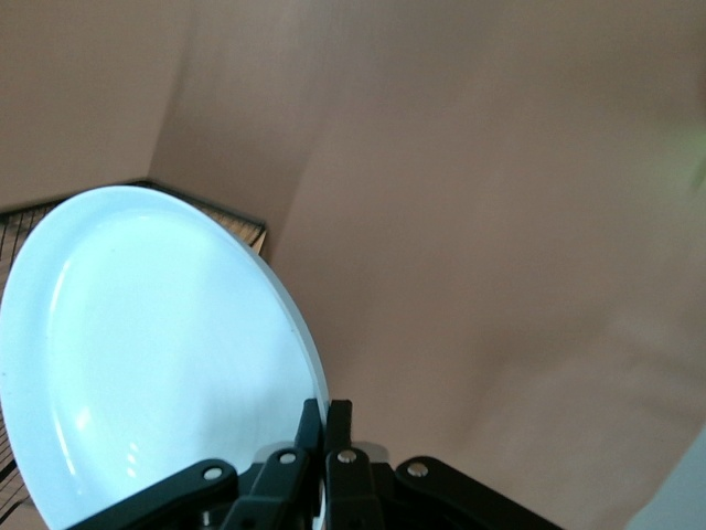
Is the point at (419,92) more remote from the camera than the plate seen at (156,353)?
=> Yes
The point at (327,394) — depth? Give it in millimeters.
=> It's 157 millimeters away.
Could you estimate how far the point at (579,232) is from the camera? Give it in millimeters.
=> Roughly 550 millimeters.
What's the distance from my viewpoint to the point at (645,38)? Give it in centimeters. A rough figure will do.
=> 48 centimeters.
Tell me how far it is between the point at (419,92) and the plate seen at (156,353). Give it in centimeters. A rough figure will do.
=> ~42 centimeters
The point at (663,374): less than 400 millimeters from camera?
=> No
